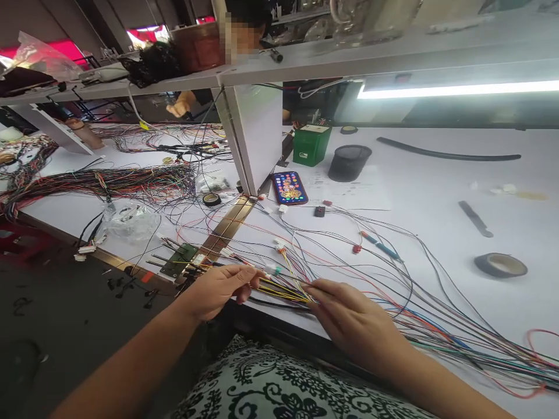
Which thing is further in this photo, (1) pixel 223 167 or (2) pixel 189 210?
(1) pixel 223 167

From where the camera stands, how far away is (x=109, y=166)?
699mm

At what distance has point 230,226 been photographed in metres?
0.467

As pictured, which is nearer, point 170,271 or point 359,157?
point 170,271

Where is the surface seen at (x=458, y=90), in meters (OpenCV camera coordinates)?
(0.222, -0.204, 0.289)

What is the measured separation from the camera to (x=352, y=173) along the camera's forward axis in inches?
22.03

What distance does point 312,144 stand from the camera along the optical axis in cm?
56.3

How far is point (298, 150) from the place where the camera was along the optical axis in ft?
1.976

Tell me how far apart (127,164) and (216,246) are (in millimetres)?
705

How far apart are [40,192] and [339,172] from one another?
1.157 m

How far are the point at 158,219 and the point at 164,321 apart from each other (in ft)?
1.179

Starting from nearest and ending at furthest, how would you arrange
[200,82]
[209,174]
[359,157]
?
[200,82] → [359,157] → [209,174]

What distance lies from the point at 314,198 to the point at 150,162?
2.243 ft

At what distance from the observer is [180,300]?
228mm

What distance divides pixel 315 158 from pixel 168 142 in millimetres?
717

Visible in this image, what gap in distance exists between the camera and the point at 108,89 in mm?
330

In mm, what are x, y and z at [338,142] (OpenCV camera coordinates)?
(205, -326, 727)

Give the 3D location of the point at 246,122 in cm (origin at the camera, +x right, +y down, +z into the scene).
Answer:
(-6.3, -21.8, 33.6)

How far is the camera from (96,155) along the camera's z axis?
0.791 metres

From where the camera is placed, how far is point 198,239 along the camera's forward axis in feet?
1.433

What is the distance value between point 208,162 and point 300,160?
13.16 inches

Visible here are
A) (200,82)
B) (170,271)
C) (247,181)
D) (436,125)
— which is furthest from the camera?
(436,125)

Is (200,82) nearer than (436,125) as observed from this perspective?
Yes
